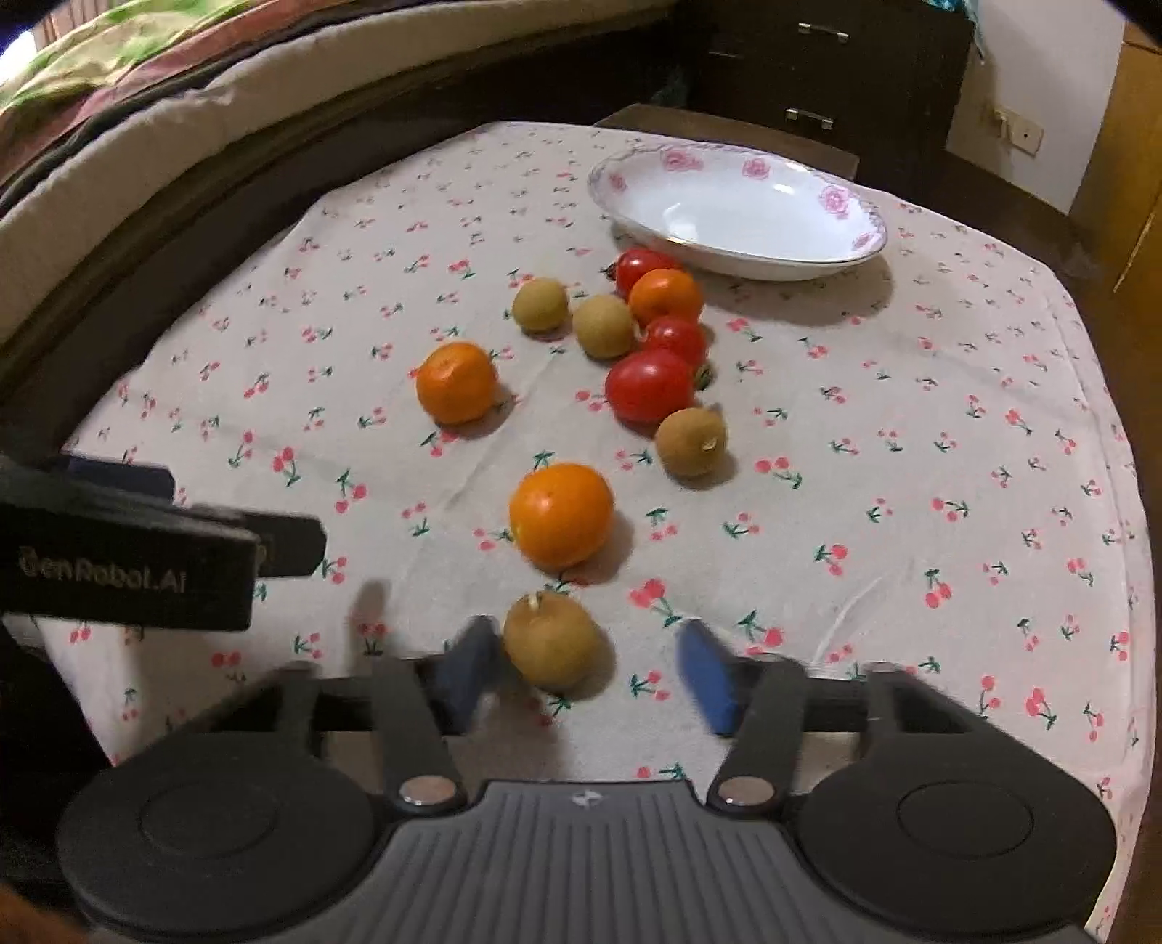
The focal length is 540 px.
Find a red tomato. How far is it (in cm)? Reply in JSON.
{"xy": [647, 385], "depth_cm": 20.1}
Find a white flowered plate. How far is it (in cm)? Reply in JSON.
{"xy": [736, 211], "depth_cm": 31.4}
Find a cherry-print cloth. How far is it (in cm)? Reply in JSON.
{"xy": [926, 499], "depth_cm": 19.5}
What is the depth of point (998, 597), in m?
0.168
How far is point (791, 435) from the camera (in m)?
0.216
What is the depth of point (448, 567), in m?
0.182
